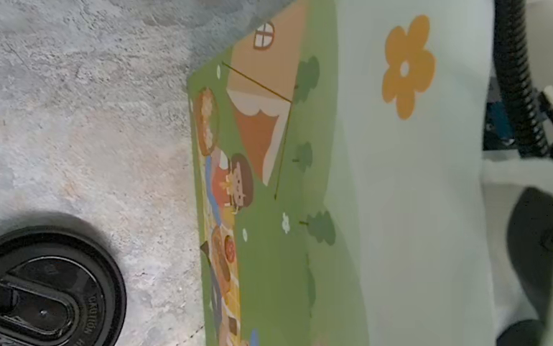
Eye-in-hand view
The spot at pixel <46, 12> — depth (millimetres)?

313 mm

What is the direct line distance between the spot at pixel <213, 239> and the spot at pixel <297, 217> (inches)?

5.2 in

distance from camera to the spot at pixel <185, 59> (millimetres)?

347 mm

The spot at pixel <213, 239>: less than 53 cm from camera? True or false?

true

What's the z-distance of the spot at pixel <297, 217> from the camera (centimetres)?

18.4 cm

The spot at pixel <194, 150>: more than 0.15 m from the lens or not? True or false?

true

